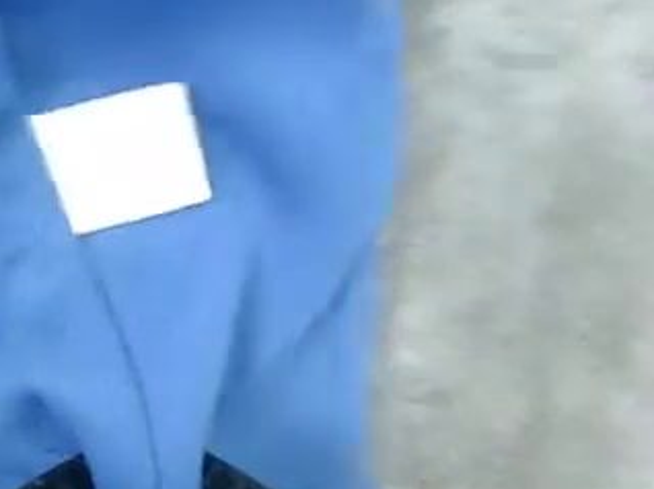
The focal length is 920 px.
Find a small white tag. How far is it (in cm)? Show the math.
Location: (124, 157)
Edge pixels: (52, 176), (198, 139)
Size in pixels = √((198 - 52)² + (176 - 139)²) = 151 px
Physical size ≈ 2.1 cm
Distance from the camera = focal length · physical size / size in pixels = 920 · 2.1 / 151 = 12.8 cm
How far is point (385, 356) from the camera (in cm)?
16.4
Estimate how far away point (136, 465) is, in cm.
12.3
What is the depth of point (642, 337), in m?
0.167
